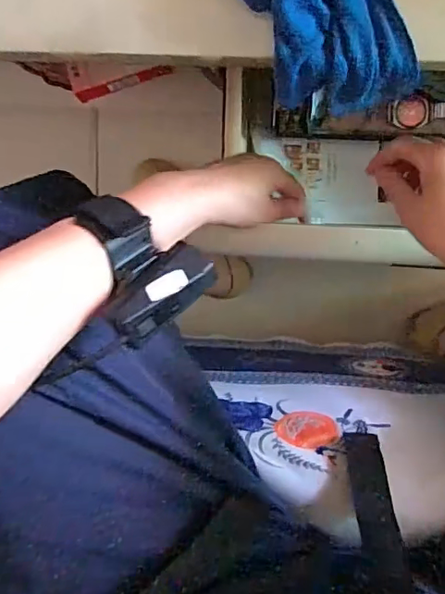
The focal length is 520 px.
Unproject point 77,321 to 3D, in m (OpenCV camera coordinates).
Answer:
(-0.083, 0.012, 0.325)

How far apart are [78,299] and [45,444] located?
9.0cm

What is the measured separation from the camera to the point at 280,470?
1.505ft

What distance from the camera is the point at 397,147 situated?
386 mm

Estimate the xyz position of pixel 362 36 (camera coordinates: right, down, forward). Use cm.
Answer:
(8.4, -15.7, 29.1)

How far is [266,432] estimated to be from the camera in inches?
19.77

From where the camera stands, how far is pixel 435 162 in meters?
0.35

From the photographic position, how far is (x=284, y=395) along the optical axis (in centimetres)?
56.8

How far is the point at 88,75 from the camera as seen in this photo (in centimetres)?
52.8

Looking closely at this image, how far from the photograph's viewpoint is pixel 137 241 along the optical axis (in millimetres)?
344

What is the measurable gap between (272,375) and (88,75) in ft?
1.25

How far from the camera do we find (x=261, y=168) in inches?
16.95

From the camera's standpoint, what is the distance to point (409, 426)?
0.49m

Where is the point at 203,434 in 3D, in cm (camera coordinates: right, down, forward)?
(-1.2, 10.3, 42.9)
